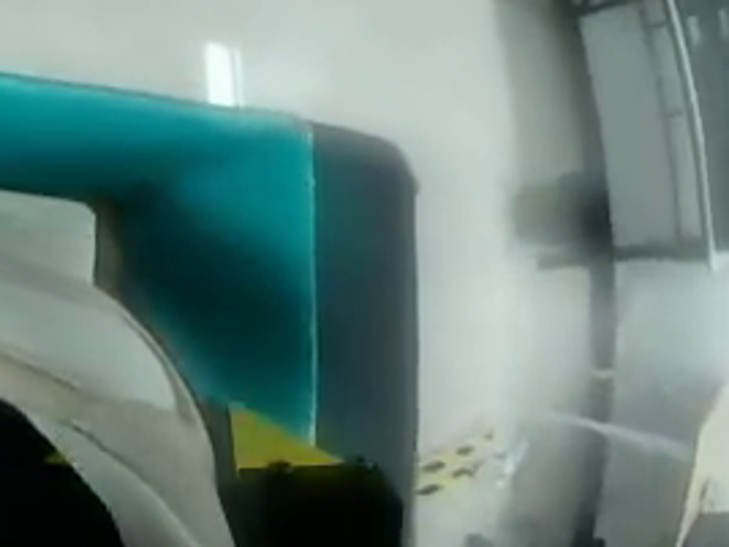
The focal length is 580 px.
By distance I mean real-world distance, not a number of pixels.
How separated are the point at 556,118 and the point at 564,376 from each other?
3.646ft

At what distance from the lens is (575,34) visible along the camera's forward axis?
102.72 inches

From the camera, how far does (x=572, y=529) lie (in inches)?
103.42

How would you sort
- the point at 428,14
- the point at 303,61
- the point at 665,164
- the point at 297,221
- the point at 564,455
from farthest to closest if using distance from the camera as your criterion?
the point at 564,455
the point at 665,164
the point at 428,14
the point at 303,61
the point at 297,221

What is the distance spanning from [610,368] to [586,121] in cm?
116.7

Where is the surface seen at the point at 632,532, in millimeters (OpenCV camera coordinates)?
(1335, 1215, 2316)

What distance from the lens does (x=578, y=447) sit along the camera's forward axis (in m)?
2.638

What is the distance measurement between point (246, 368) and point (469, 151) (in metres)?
1.784

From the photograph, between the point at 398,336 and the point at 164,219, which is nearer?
the point at 164,219

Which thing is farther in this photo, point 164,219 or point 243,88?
point 243,88

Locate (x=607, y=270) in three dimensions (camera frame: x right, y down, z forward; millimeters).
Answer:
(1155, 21, 2537)

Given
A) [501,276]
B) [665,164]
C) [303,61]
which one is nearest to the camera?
[303,61]

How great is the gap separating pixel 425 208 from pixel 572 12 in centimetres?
159.1

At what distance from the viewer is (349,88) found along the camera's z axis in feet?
4.851

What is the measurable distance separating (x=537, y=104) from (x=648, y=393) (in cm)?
138.1

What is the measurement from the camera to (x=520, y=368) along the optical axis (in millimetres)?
2146

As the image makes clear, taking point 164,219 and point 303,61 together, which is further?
point 303,61

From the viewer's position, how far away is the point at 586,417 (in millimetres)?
2674

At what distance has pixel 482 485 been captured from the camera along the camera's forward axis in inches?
78.33

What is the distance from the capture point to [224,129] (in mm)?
163

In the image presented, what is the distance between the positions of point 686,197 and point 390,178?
2.267 m

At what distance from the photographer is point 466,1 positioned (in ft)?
6.365

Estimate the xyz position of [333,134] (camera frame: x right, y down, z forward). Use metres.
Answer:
(-0.021, -0.098, 0.402)
